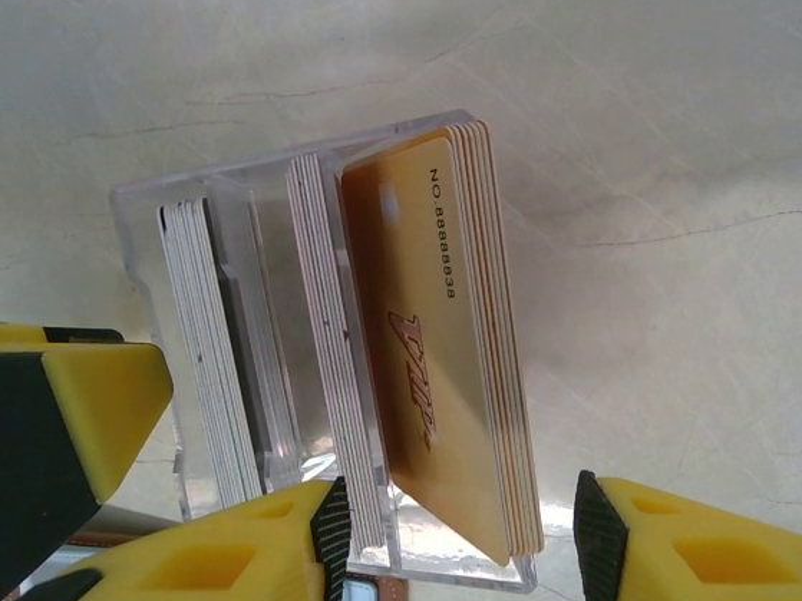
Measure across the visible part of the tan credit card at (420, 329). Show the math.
Actual size ≈ 8.4 cm
Edge pixels: (394, 149), (450, 525)
Size in pixels = √((450 − 394)² + (525 − 149)²) = 380 px
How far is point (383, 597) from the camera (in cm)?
19.6
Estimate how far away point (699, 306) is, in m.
0.166
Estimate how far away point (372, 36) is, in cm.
17.0
